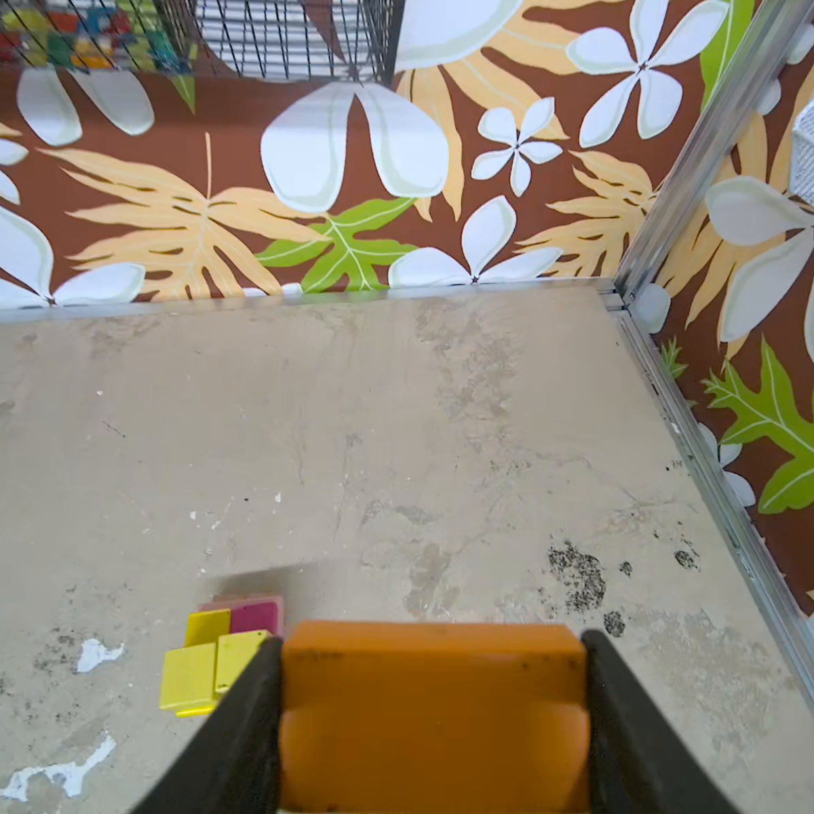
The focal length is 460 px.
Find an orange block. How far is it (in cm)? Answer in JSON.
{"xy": [431, 716], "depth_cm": 7.4}
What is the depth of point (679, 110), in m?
0.477
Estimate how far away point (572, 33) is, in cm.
40.5
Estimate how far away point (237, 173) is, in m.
0.449
